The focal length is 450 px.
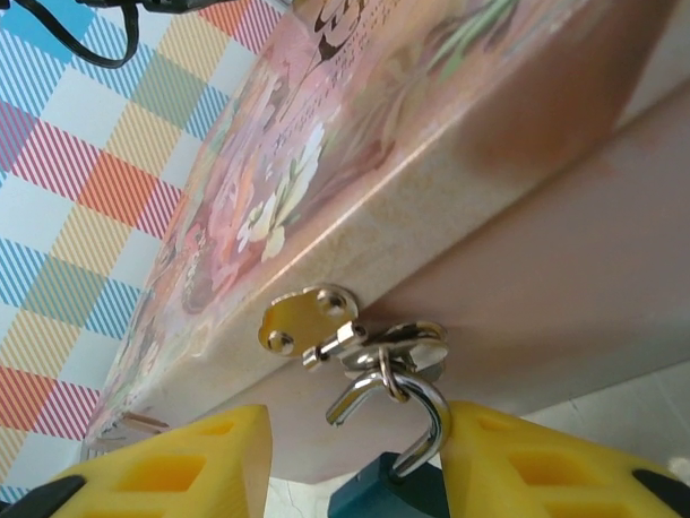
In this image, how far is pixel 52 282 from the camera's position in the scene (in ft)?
2.171

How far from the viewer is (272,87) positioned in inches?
6.09

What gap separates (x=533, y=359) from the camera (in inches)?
3.61

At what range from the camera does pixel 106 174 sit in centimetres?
67.6

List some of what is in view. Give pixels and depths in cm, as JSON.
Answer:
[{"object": "hasp", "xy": [301, 322], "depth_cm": 7.5}, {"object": "padlock", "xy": [380, 508], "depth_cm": 9.2}, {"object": "pink tin", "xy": [442, 121], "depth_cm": 5.0}]

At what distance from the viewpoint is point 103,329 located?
70.3 cm

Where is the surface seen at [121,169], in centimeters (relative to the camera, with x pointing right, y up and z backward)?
(-34.5, 13.9, -68.4)

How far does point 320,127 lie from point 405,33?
2.5 cm

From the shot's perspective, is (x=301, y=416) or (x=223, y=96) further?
(x=223, y=96)

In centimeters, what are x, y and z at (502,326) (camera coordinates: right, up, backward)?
(2.9, -1.2, -8.1)

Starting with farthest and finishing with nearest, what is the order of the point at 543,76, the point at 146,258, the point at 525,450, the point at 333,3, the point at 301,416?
the point at 146,258, the point at 333,3, the point at 301,416, the point at 525,450, the point at 543,76

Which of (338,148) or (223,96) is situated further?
(223,96)

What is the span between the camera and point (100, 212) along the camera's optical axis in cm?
67.9

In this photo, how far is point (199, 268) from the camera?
0.123 metres

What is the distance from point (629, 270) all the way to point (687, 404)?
0.046 m

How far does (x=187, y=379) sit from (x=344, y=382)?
0.035 meters

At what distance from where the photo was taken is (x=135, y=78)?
2.220 feet

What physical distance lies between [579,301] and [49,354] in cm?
78.7
